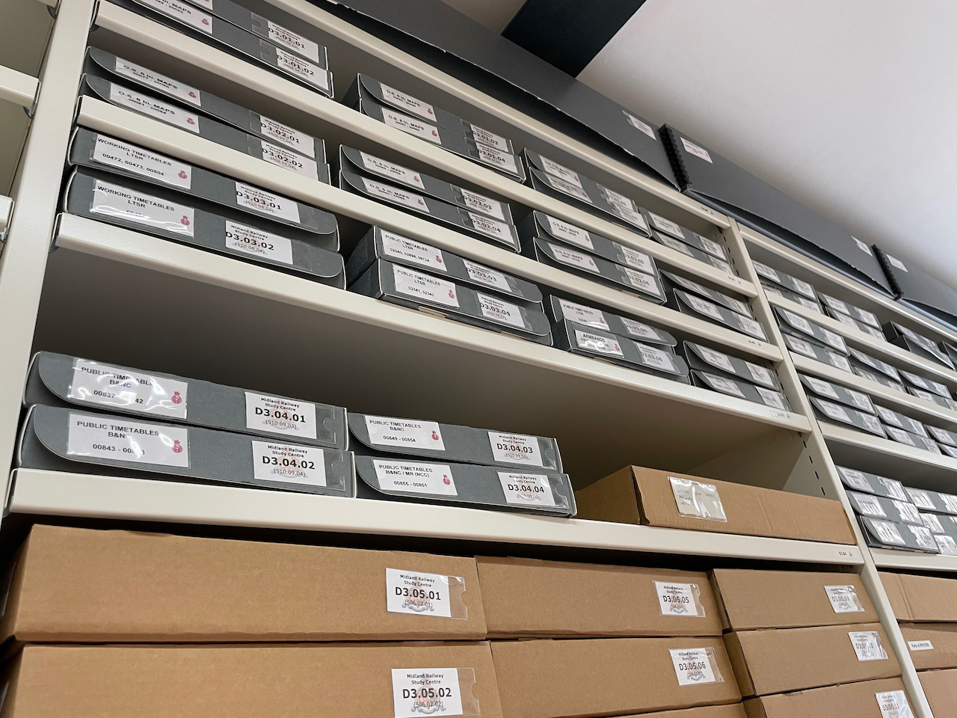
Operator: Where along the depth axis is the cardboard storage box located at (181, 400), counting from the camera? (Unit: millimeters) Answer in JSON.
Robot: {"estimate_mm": 1028}
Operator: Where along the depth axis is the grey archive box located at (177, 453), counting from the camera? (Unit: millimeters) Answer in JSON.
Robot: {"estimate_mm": 994}
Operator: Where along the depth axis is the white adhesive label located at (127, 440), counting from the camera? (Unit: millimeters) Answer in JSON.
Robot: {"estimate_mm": 969}
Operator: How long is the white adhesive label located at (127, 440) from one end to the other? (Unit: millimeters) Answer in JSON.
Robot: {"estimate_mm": 132}
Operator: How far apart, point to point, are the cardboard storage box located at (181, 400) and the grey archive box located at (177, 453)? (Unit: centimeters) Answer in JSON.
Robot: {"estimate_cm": 7}
